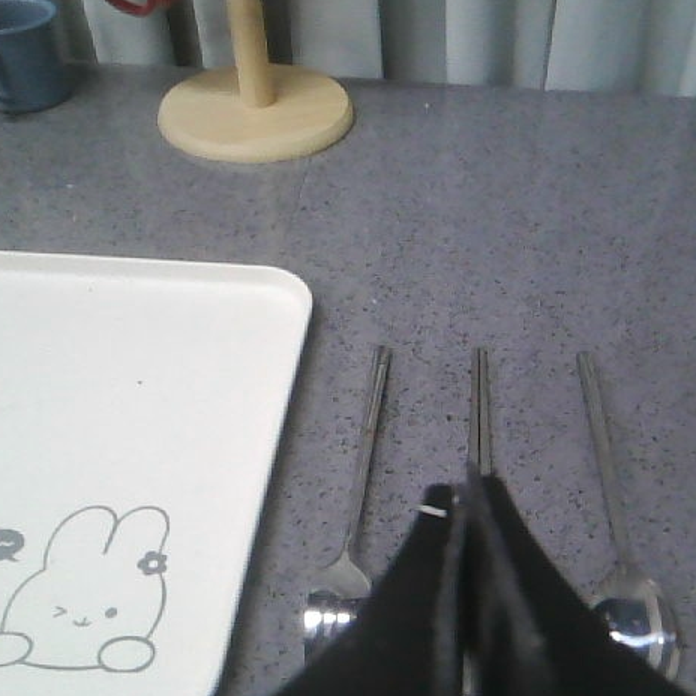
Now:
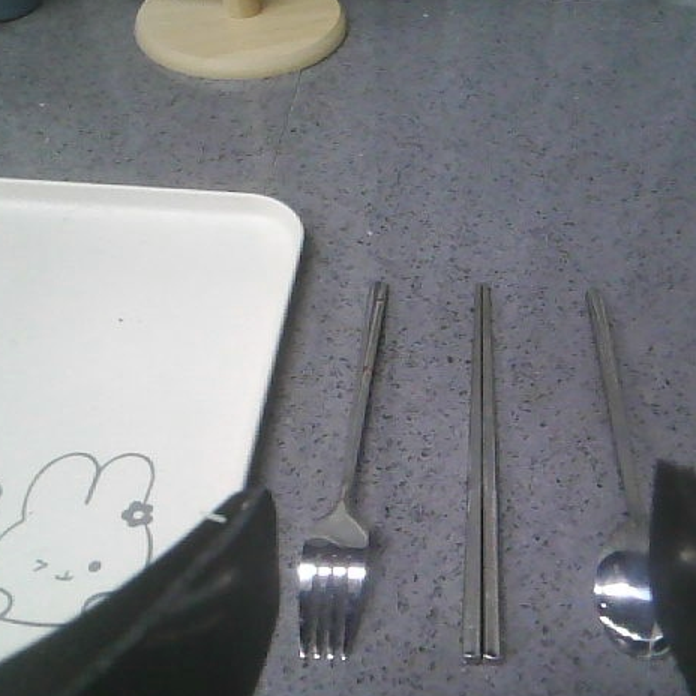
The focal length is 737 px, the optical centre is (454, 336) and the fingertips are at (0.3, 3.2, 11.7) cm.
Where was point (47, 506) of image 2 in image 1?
[67, 555]
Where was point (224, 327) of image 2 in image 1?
[236, 389]
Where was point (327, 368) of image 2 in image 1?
[333, 426]
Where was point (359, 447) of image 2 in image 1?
[362, 500]
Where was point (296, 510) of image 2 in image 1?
[302, 559]
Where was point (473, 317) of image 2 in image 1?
[470, 378]
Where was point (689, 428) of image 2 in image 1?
[675, 481]
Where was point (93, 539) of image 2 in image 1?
[110, 587]
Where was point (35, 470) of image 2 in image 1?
[56, 522]
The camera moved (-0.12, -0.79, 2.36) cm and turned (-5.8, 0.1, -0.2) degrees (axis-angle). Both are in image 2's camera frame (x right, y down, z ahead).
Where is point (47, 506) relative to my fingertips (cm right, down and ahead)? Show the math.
Match in image 1: (67, 555)
Lens distortion: small
Corrected for the turn = (67, 555) rotated by (5.8, -0.1, 0.2) degrees = (74, 475)
Disparity in y = 475 − 506 = -31 px
Pixels from centre = 475 − 336 = 139 px
Depth = (focal length × move down − pixels from centre × move ahead) / disparity = (737 × (-0.79) − 139 × 2.36) / (-31) = (-582.23 − 328.04) / (-31) = -910.27 / (-31) = 29.4 cm
Right of the camera ≈ -16.1 cm
Down from the camera ≈ 6.7 cm
Offset = (right, down, depth) − fingertips = (-16.1, 6.7, 29.4) − (0.3, 3.2, 11.7) = (-16.4, 3.5, 17.7) cm
Between the fingers? no
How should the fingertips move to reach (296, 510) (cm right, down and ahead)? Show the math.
Match in image 1: (302, 559)
Lens distortion: small
Corrected for the turn = (302, 559) rotated by (5.8, -0.1, 0.2) degrees = (304, 479)
Disparity in y = 479 − 510 = -31 px
Pixels from centre = 479 − 336 = 143 px
Depth = (focal length × move down − pixels from centre × move ahead) / disparity = (737 × (-0.79) − 143 × 2.36) / (-31) = (-582.23 − 337.48) / (-31) = -919.71 / (-31) = 29.7 cm
Right of the camera = (x − centre x) × depth / focal length = (296 − 454) × 29.7 / 737 = -6.4 cm
Down from the camera = (y − centre y) × depth / focal length = (510 − 336) × 29.7 / 737 = 7.0 cm
Offset = (right, down, depth) − fingertips = (-6.4, 7.0, 29.7) − (0.3, 3.2, 11.7) = (-6.7, 3.8, 18.0) cm
Between the fingers? no
